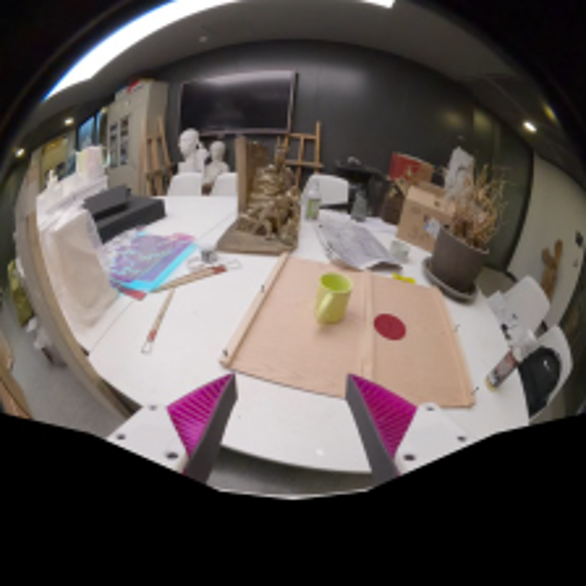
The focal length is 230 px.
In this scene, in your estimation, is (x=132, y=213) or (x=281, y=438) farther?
(x=132, y=213)

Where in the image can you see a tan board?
[310,336]

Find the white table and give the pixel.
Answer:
(158,367)

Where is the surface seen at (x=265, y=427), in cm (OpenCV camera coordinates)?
(-4.8, 22.5, 32.9)

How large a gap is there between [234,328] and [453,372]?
54.2 centimetres

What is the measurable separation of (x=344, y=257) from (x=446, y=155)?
248.4 centimetres

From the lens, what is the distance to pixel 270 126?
204.3 centimetres

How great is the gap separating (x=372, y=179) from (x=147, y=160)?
2674 mm

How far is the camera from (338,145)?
84.82 inches

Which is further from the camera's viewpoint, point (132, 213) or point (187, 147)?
point (187, 147)

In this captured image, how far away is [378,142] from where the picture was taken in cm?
203.7

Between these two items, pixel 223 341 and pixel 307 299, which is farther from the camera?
pixel 307 299

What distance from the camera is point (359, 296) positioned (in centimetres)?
63.0

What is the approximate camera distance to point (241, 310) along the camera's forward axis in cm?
54.7

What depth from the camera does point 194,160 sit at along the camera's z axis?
7.157ft

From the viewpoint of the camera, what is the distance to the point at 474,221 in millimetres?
580

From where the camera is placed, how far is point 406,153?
201.8 centimetres

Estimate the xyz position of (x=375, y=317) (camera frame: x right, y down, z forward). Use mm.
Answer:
(209, 67, 563)

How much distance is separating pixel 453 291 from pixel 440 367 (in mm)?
337
